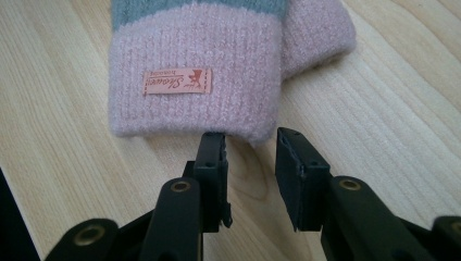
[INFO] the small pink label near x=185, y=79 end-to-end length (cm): 3
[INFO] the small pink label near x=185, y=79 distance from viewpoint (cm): 11
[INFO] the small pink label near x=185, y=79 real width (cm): 1
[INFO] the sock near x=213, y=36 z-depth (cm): 11
